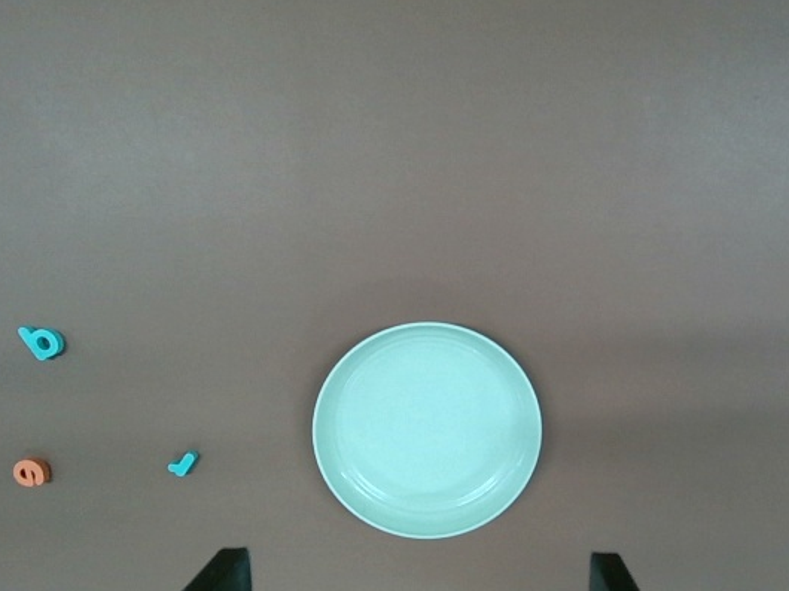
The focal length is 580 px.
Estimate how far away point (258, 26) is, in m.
0.445
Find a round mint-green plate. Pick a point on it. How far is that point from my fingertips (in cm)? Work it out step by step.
Where the fingertips would meet: at (425, 564), depth: about 16.4 cm
Round mint-green plate: at (427, 430), depth: about 51.8 cm
Ahead = object depth - fingertip depth = 51.8 - 16.4 = 35.4 cm
Right of the fingertips: about -2.1 cm
Down from the fingertips: about 0.8 cm
Straight-line distance = sqrt(ahead^2 + right^2 + down^2) = sqrt(35.4^2 + (-2.1)^2 + 0.8^2) = 35.5 cm
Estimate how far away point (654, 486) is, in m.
0.541
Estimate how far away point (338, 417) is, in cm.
50.8
